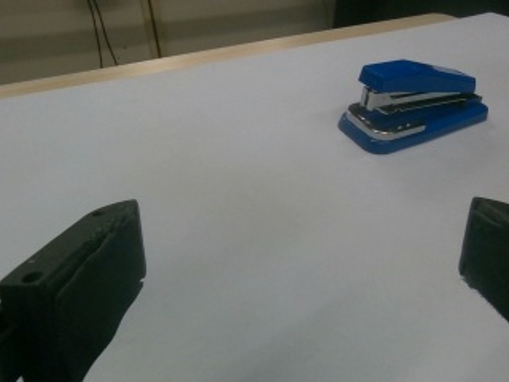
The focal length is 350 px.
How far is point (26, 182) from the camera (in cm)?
23.9
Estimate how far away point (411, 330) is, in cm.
16.3
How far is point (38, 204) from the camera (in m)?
0.22
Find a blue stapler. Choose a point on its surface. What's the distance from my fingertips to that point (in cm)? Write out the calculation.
Where the fingertips would meet: pixel (297, 214), depth ~ 11.4 cm
Blue stapler: pixel (420, 102), depth ~ 27.9 cm
Ahead = object depth - fingertip depth = 27.9 - 11.4 = 16.5 cm
Right of the fingertips ~ 11.5 cm
Down from the fingertips ~ -7.9 cm
Straight-line distance = sqrt(ahead**2 + right**2 + down**2) = sqrt(16.5**2 + 11.5**2 + (-7.9)**2) = 21.6 cm
